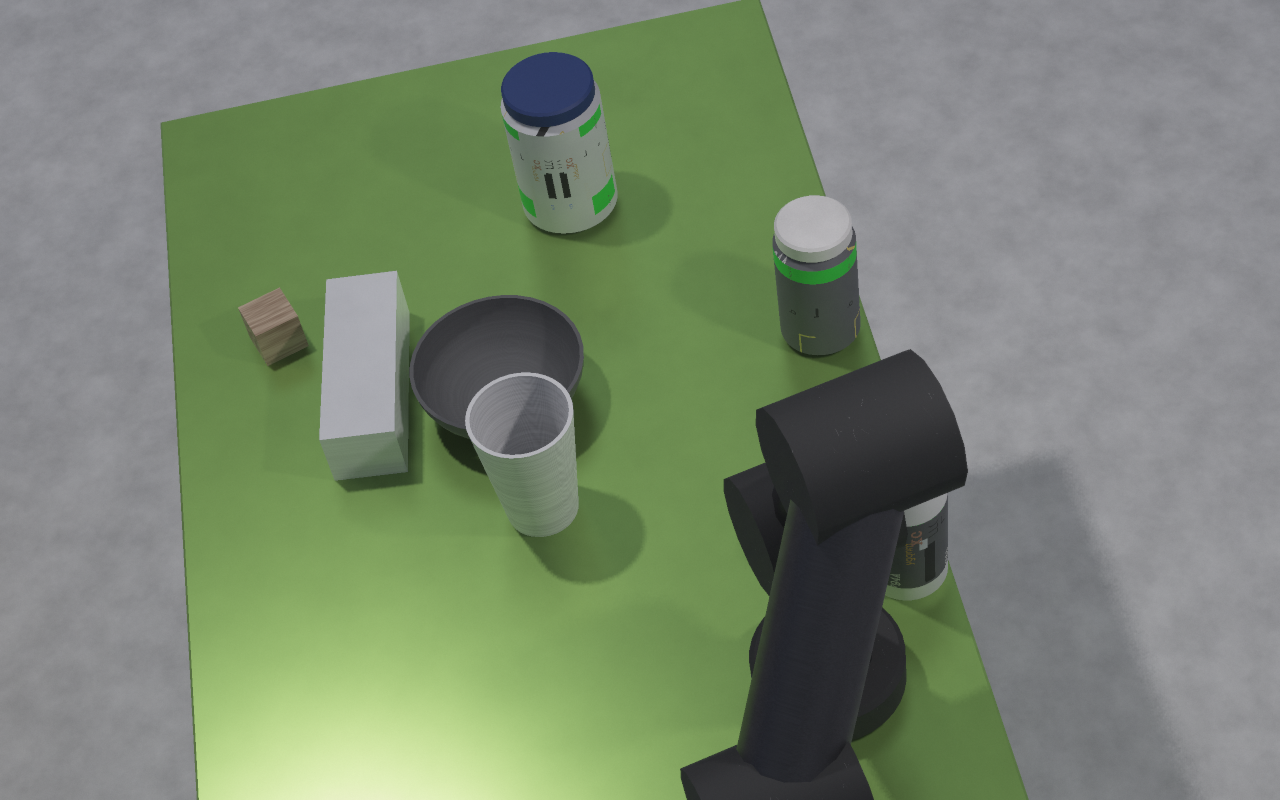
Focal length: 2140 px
1. quick q: the cube @ (273, 326) farther from cam than the surface at (1233, 34)? True or false?
false
2. camera to the cup @ (524, 428) distance pls
1.55 m
3. How far off is the jar @ (816, 275) from whoever took this picture?
1.56 m
4. How far does the camera sit from the surface at (389, 299)?
1.66 m
